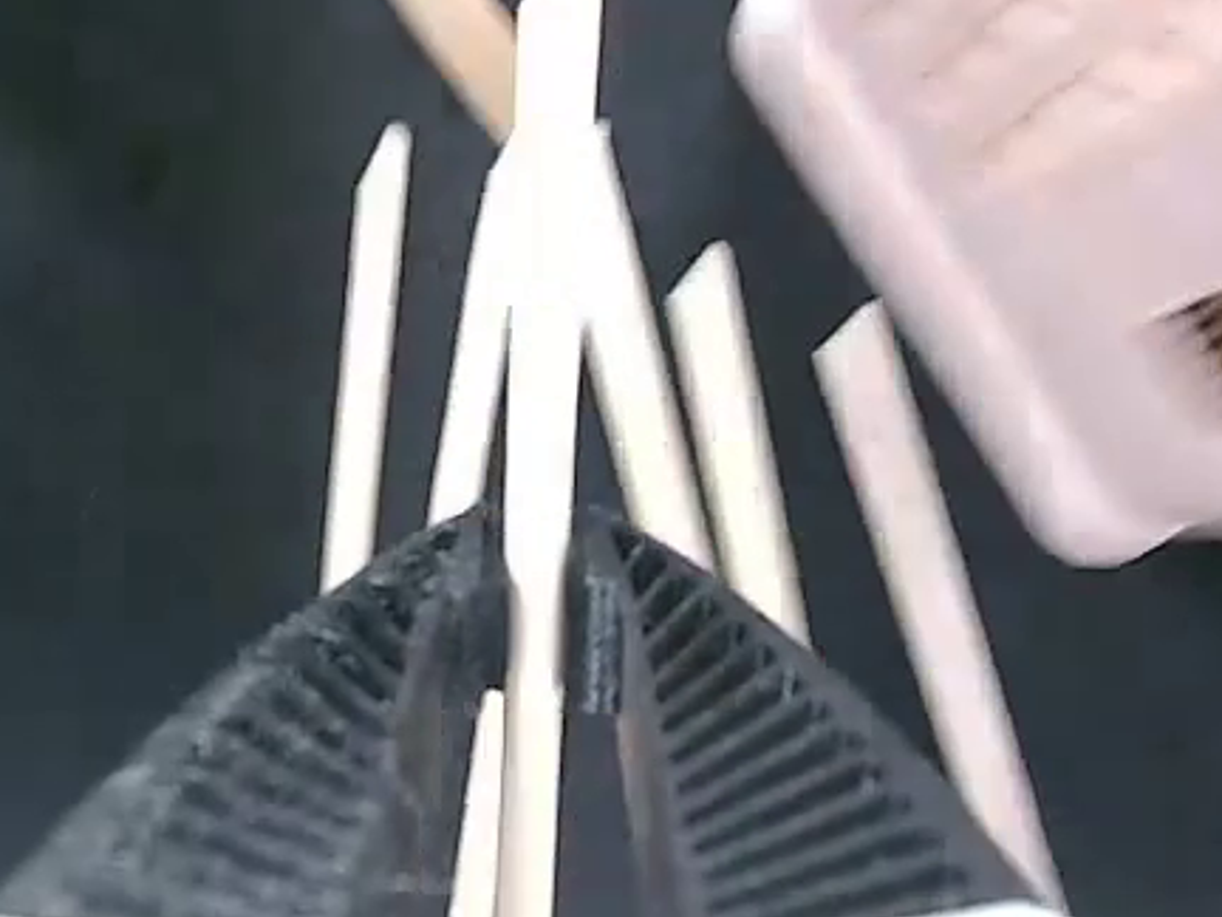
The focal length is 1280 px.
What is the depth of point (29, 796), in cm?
22.1
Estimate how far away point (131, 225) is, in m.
0.238
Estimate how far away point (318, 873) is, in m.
0.084
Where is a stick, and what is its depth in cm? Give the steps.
Pixel: (858, 360)
Endpoints: (900, 623), (972, 600)
Size in pixels = sqrt((972 - 900)^2 + (623 - 600)^2) = 76 px
Physical size: about 1.6 cm
Distance = focal length * physical size / size in pixels = 1280 * 1.6 / 76 = 26.9 cm
